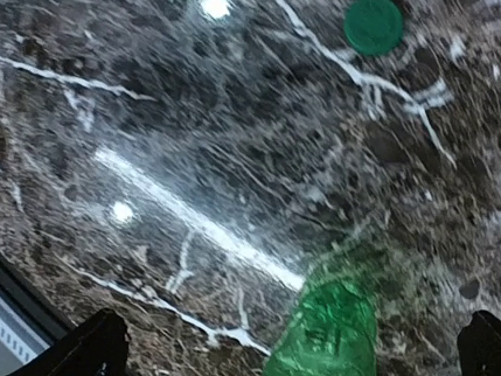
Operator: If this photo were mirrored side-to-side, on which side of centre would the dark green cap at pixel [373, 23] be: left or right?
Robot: left
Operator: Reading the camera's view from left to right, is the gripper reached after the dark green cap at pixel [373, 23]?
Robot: no
